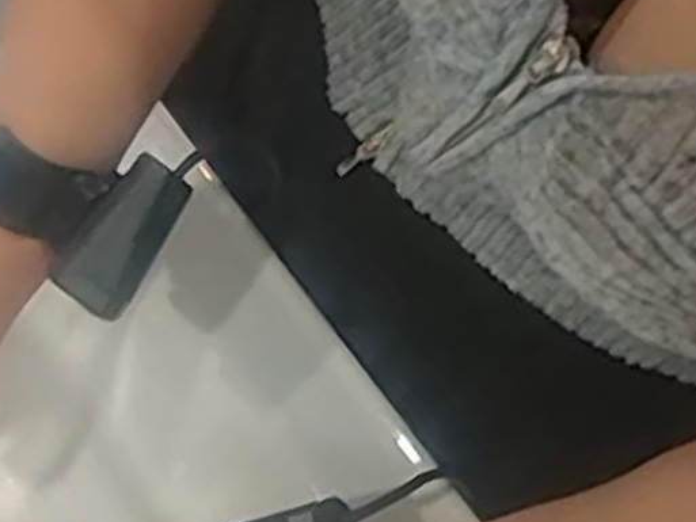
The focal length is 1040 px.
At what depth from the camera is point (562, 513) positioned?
1.334ft

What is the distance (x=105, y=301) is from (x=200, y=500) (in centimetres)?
17.4

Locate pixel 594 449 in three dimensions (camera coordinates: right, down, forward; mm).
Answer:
(101, 82, 472)

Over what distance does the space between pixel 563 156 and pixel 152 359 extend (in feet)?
1.103

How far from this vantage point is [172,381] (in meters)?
0.568

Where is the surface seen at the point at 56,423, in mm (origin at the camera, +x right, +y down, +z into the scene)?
(-183, 102, 630)

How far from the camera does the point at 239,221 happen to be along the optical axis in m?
0.590

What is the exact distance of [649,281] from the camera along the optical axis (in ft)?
0.907

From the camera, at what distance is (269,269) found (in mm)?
588

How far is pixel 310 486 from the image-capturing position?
0.557m

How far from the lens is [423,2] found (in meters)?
0.301

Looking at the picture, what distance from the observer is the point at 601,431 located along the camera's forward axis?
0.464m

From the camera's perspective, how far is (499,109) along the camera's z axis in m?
0.300

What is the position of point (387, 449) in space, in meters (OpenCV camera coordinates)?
(0.019, 0.100, 0.561)
